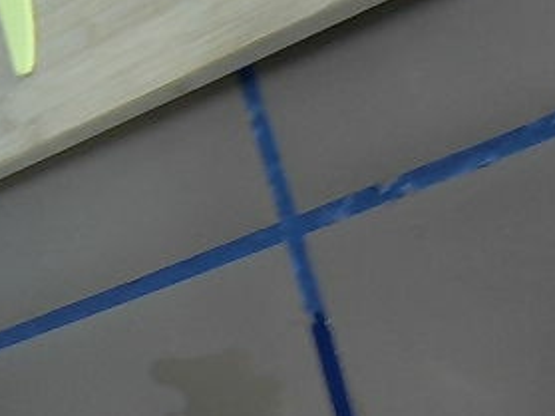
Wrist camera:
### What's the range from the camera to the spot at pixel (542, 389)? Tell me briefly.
Estimated at 14.6 inches.

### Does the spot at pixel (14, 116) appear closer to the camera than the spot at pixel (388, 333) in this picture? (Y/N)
N

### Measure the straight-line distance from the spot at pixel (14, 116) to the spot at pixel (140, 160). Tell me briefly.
Straight line: 3.0 inches.

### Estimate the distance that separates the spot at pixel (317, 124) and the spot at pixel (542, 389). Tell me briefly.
Straight line: 6.3 inches.

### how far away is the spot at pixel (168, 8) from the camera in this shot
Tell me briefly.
Around 18.3 inches.

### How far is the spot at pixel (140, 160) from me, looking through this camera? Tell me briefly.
Roughly 19.1 inches.

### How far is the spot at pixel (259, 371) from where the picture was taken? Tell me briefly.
Maybe 17.2 inches.

